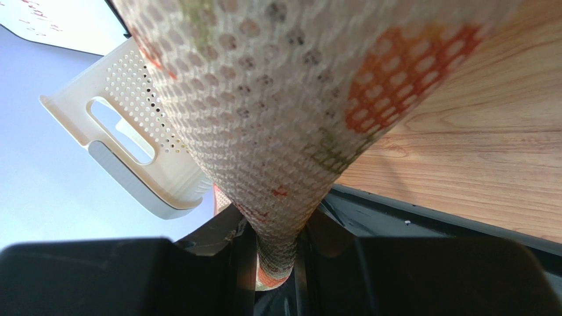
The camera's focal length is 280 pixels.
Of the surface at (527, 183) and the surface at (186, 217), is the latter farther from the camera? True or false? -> True
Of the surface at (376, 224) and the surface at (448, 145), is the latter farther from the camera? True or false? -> False
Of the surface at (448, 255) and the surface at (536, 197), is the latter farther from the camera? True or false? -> True
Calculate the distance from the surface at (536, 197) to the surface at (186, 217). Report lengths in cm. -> 78 cm
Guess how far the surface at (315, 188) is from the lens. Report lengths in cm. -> 7 cm
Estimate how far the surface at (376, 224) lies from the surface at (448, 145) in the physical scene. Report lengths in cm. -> 21 cm
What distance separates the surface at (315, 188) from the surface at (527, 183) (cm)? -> 10 cm
